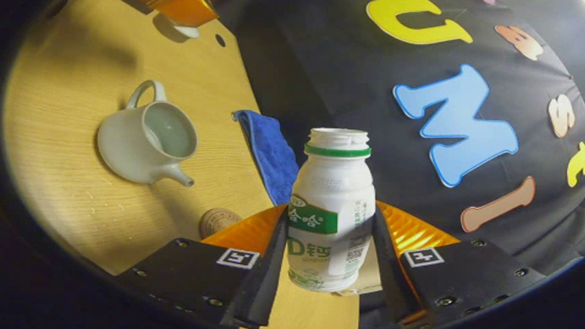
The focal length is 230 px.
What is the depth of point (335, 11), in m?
0.685
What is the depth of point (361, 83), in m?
0.583
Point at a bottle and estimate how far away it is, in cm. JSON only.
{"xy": [332, 205], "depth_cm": 11.5}
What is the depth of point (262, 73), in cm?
67.1
